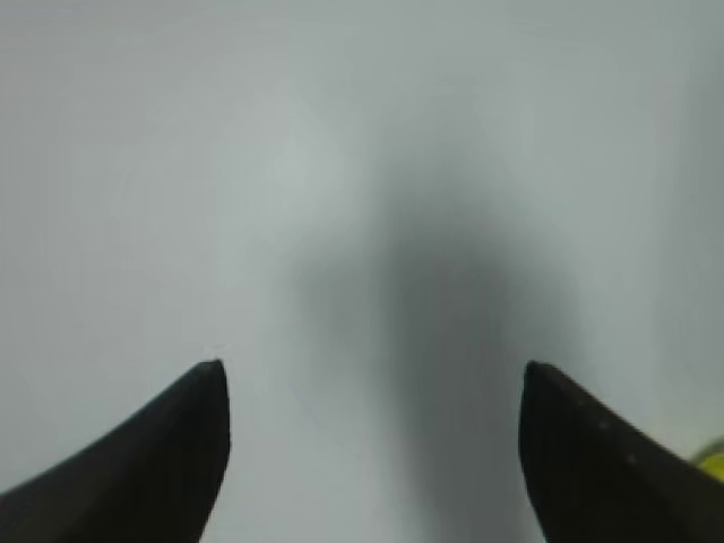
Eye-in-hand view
(1) From this vantage point, how far off is point <699, 378>, in inches? Format: JSON
Solution: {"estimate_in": 13}
(2) Range to point <58, 101>, in inches? Format: JSON
Solution: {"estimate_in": 12}
(3) Range to point <287, 318>, in inches? Format: JSON
Solution: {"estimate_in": 13}
(4) Is point <345, 77> more than 20 inches from where the picture was taken? Format: JSON
Solution: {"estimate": false}
